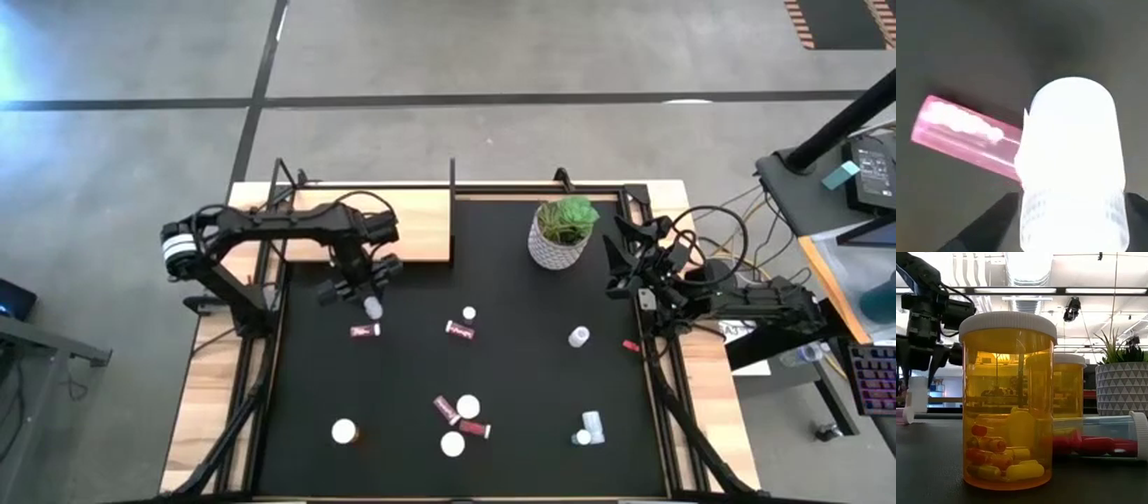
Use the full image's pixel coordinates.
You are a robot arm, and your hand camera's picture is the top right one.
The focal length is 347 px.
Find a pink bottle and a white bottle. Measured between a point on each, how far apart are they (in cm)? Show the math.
Pink bottle: at (967, 134), depth ≈ 15.5 cm
White bottle: at (1071, 172), depth ≈ 10.2 cm
Offset in the image plane ≈ 4.4 cm
Depth offset = 15.5 - 10.2 = 5.3 cm
Distance = sqrt(offset in the image plane^2 + depth offset^2) = sqrt(4.4^2 + 5.3^2) = 6.9 cm
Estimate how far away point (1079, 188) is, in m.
0.098
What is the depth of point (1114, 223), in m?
0.095
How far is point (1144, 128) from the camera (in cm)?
16.7
